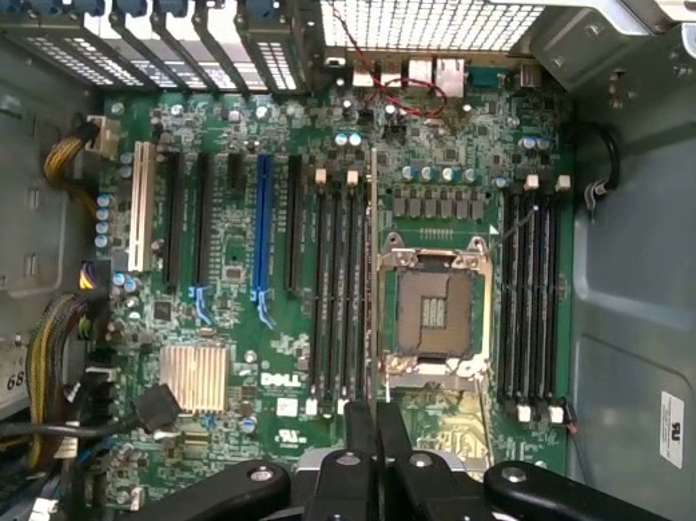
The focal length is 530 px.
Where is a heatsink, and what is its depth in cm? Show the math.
Location: (193, 369)
Edges: (160, 378), (227, 378)
Size in the image = 227 − 160 = 67 px
Actual size ≈ 4.5 cm
Depth = focal length × actual size / size in the image = 530 × 4.5 / 67 = 35.6 cm
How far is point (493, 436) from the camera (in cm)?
34.7
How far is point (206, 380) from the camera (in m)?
0.349
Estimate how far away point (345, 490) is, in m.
0.089
